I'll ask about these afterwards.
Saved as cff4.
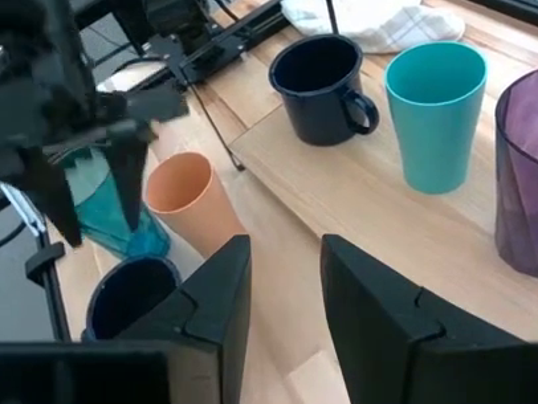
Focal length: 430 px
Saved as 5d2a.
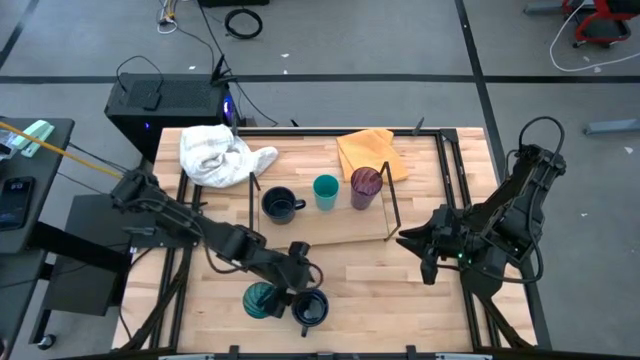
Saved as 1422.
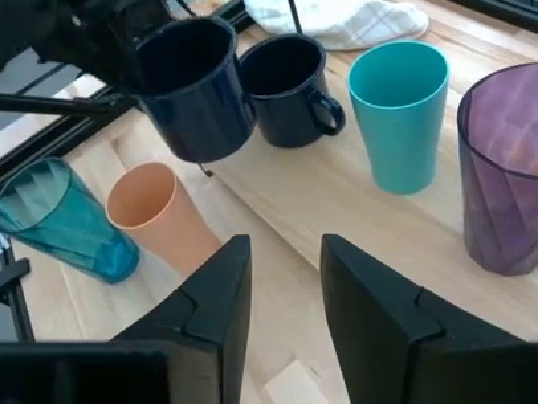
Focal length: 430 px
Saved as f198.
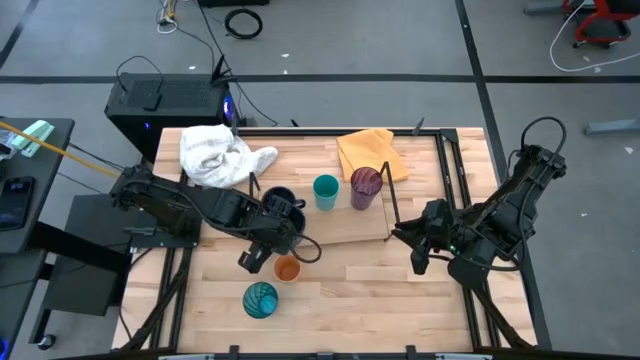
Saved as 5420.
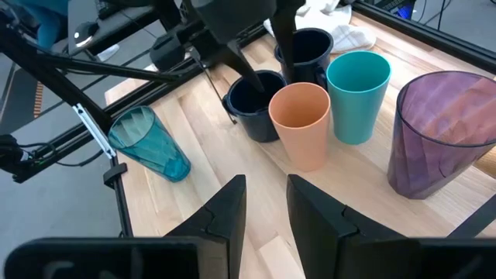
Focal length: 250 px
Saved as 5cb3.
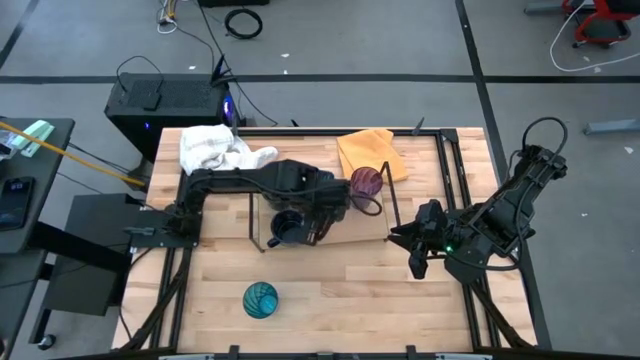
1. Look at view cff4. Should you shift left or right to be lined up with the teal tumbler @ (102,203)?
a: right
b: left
b: left
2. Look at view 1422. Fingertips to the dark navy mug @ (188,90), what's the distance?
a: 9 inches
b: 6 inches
a: 9 inches
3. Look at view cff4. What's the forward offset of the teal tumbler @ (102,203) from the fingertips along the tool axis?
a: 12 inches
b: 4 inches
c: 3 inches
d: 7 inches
a: 12 inches
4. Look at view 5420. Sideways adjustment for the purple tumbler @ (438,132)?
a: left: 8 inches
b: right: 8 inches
b: right: 8 inches
